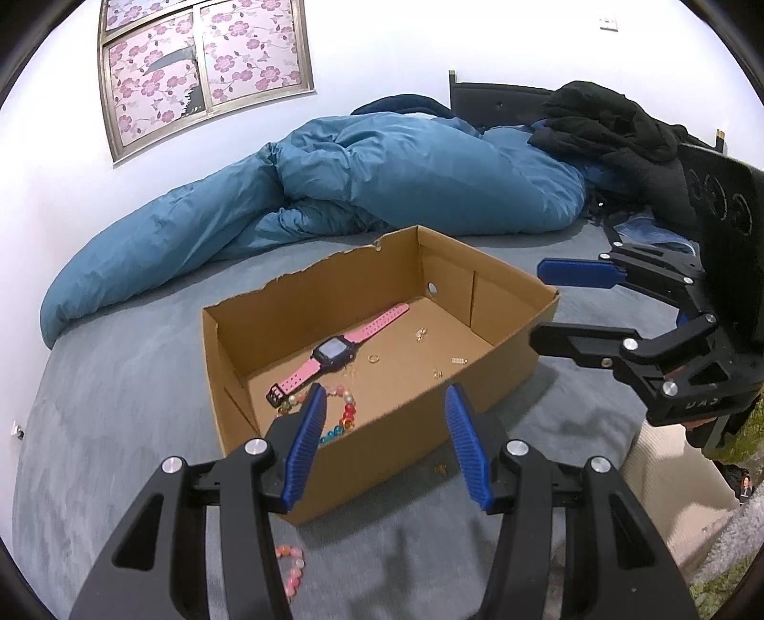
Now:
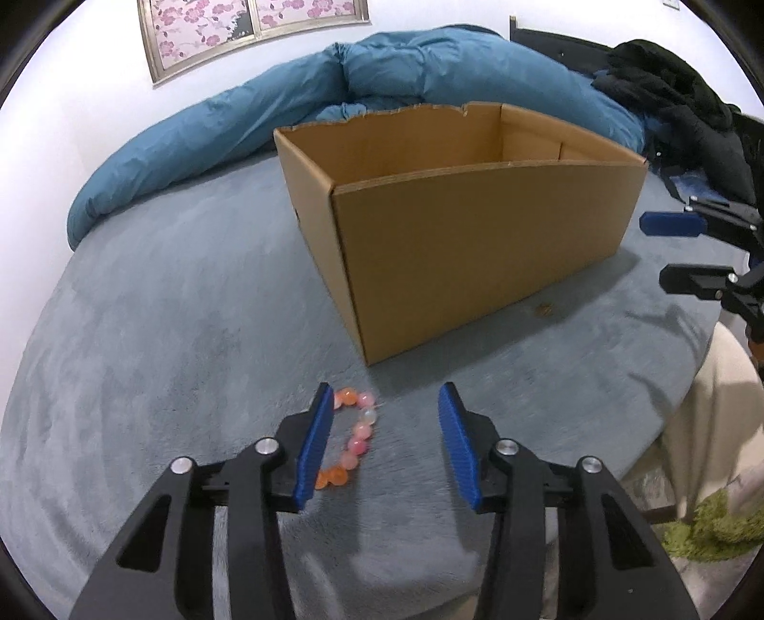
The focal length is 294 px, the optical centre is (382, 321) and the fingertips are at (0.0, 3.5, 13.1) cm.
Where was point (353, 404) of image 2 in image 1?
[288, 555]
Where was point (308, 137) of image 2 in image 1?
[229, 310]
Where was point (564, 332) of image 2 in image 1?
[453, 488]
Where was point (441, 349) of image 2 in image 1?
[349, 513]
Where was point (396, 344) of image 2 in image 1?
[318, 509]
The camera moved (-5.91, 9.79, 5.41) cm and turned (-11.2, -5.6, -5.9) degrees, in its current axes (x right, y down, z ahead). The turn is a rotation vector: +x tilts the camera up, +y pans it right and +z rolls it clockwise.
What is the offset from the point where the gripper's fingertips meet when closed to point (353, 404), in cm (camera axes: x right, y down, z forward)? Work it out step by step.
Same point in image 1: (288, 555)
Lens distortion: too large to triangulate
Depth: about 15.9 cm
Right of the camera: about -1.6 cm
Down from the camera: about 4.7 cm
Offset = (right, down, depth) - fingertips = (-1.6, 4.7, 15.9) - (0.0, 3.5, 13.1) = (-1.6, 1.2, 2.8) cm
Between the fingers? no
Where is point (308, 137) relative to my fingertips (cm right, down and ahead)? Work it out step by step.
Same point in image 1: (229, 310)
Lens distortion: too large to triangulate
Depth: about 24.8 cm
Right of the camera: about -7.5 cm
Down from the camera: about -18.6 cm
Offset = (right, down, depth) - fingertips = (-7.5, -18.6, 24.8) - (0.0, 3.5, 13.1) = (-7.5, -22.1, 11.7) cm
Between the fingers? no
